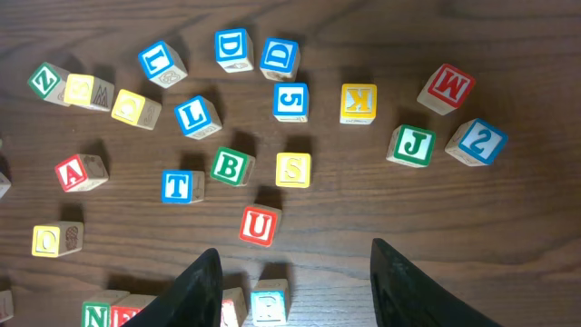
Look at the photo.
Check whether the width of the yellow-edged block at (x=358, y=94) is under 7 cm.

Yes.

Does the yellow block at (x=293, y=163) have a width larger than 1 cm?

Yes.

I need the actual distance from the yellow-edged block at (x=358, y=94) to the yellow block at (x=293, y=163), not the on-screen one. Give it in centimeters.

I get 8.3 cm.

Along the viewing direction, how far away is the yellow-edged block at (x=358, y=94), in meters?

Its depth is about 0.257 m.

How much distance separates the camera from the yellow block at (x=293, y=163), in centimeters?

26.2 cm from the camera.

